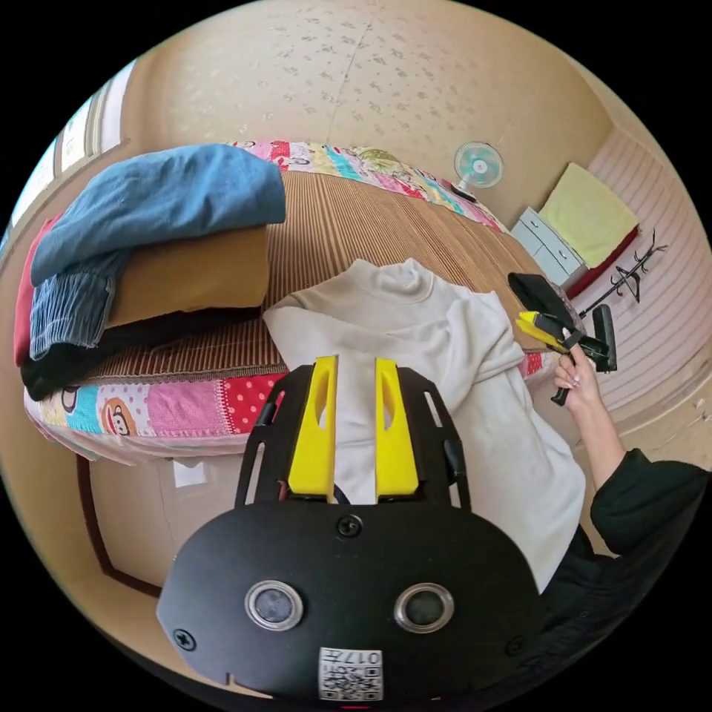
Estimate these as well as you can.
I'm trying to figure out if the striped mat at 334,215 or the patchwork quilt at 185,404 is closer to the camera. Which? The patchwork quilt.
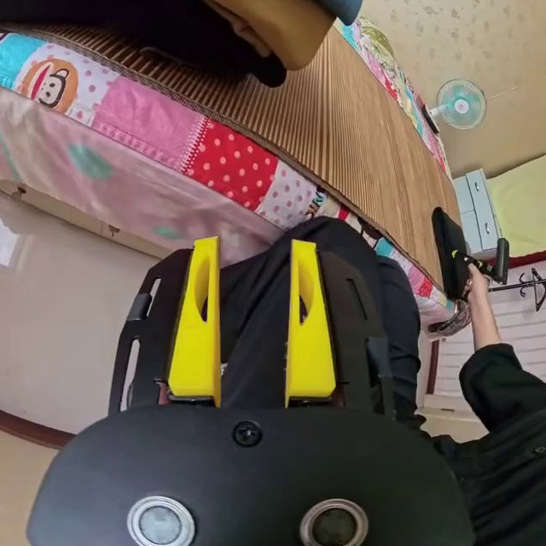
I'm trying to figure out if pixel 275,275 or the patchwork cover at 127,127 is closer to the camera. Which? The patchwork cover at 127,127.
